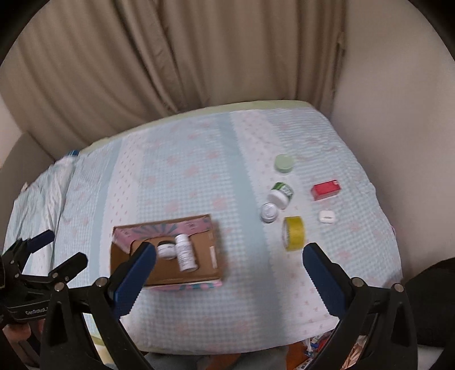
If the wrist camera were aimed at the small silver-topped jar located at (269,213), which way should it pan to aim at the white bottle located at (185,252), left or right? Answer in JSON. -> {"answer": "left"}
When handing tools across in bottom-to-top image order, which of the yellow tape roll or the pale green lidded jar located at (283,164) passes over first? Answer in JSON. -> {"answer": "the yellow tape roll"}
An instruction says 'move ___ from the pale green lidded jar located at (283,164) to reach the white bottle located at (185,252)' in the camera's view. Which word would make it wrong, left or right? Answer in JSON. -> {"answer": "right"}
